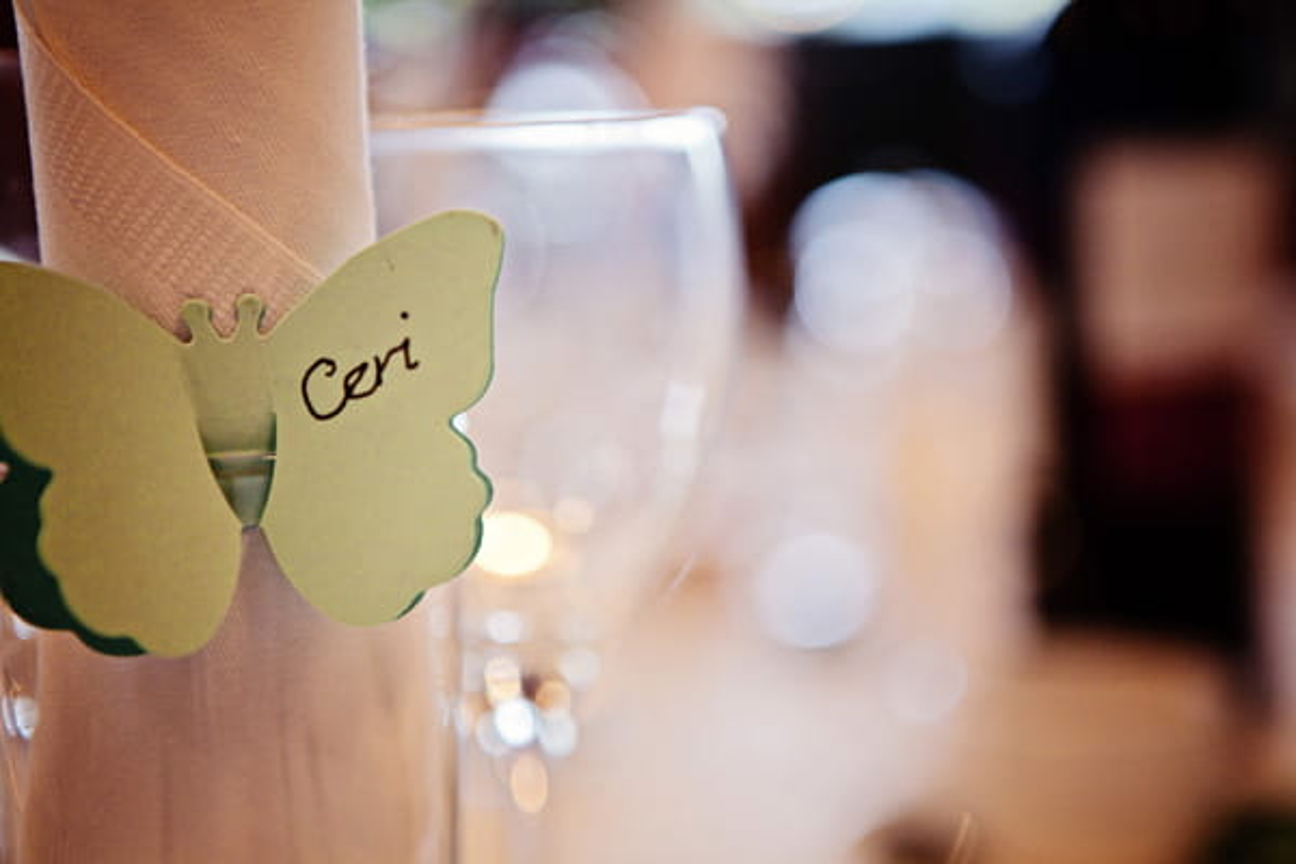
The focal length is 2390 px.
[INFO] the butterfly wing near <383, 420> width estimate (centimeters): 3.0
[INFO] the butterfly wing near <383, 420> depth (centimeters): 36.4
[INFO] the butterfly wing near <383, 420> real-world length (centimeters): 6.2
